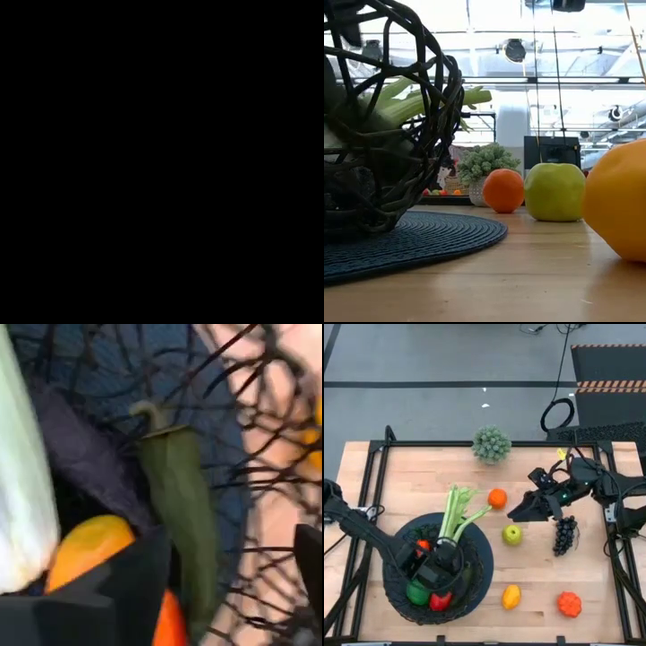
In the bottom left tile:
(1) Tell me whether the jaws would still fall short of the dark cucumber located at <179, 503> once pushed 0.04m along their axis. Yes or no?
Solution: Yes
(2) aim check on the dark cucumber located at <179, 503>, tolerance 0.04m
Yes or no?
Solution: Yes
